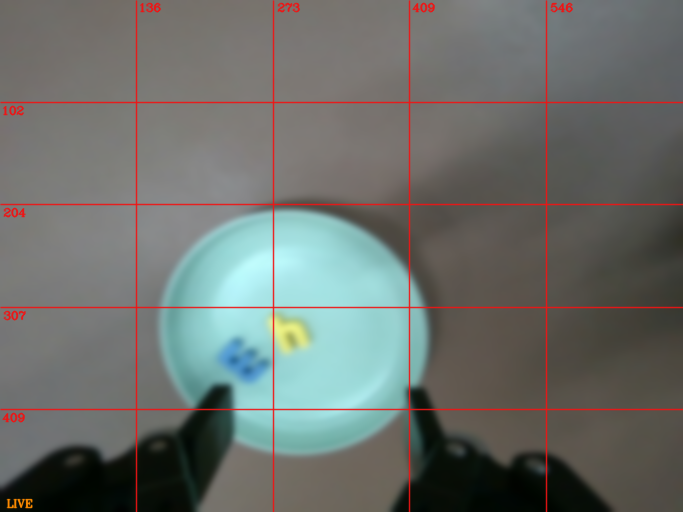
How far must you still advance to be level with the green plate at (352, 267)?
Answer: The approach-axis offset between the TCP and the green plate at (352, 267) is 153 mm.
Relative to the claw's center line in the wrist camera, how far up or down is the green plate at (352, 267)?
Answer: To bring the jaws onto the green plate at (352, 267) vertically in the wrist view, the gripper should travel 44 mm up.
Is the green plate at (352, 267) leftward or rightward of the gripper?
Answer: With the gripper as reference, the green plate at (352, 267) sits to the right.
